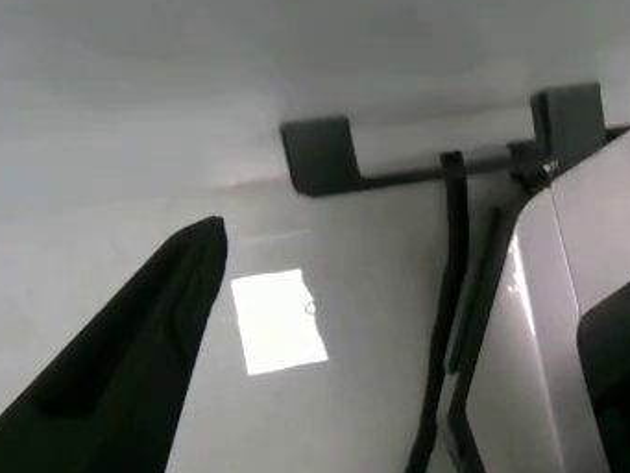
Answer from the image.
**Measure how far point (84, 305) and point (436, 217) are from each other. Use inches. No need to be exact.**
approx. 14 in

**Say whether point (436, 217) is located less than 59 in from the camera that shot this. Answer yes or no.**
yes

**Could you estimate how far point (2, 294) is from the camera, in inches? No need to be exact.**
approx. 25 in

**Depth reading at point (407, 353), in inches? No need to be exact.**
approx. 24 in

